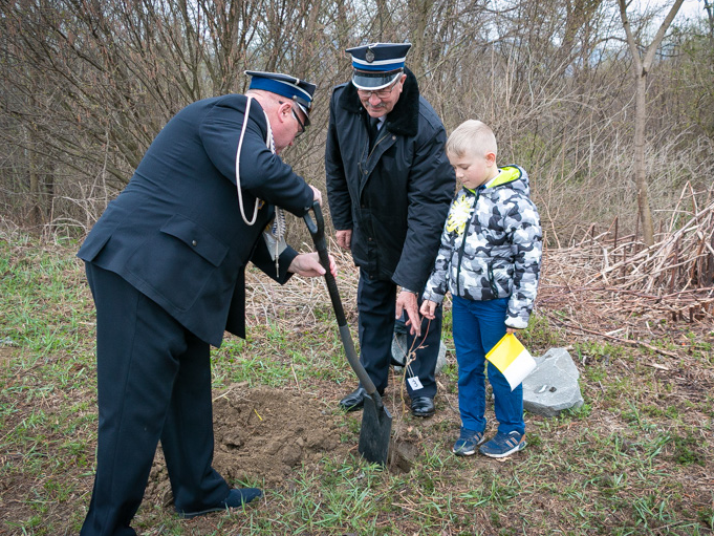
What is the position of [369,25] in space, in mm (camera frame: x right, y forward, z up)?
(170, 7512, 3159)

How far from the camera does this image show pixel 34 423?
357 centimetres

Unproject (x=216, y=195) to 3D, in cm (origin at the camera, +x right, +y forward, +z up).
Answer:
(-54, 226, 28)

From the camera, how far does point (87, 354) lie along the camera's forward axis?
178 inches

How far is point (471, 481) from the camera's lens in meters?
2.84

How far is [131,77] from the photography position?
21.8 ft

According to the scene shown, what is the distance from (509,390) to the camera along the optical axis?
2.96m

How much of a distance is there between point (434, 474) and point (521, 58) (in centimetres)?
694

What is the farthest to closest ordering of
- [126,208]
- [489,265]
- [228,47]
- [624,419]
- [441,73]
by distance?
1. [441,73]
2. [228,47]
3. [624,419]
4. [489,265]
5. [126,208]

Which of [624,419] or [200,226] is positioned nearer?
[200,226]

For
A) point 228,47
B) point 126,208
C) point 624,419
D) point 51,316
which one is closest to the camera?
point 126,208

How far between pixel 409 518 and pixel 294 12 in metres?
5.60

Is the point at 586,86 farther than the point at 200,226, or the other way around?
the point at 586,86

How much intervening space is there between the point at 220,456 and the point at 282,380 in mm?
975

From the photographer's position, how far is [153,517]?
267 centimetres

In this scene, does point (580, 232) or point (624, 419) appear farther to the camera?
point (580, 232)

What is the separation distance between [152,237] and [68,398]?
2.30m

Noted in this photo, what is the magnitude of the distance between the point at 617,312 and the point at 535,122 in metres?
3.89

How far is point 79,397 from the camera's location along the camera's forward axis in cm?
392

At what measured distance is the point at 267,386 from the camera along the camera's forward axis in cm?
389

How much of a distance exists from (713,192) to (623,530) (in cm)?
499

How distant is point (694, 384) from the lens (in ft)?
12.2

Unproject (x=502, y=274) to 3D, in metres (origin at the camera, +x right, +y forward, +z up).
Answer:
(0.71, 2.75, -0.03)
